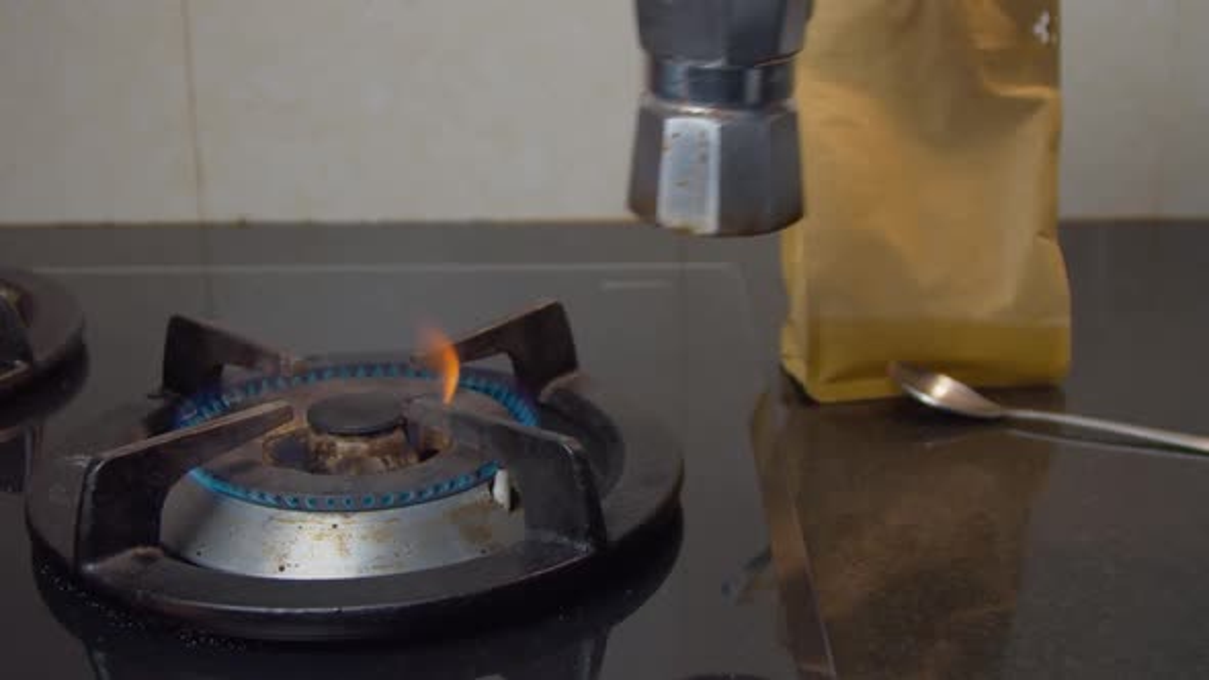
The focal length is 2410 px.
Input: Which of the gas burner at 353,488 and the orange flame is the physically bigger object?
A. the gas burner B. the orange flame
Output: A.
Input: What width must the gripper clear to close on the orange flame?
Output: 1.0 cm
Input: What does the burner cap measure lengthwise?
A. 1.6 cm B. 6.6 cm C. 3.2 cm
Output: C.
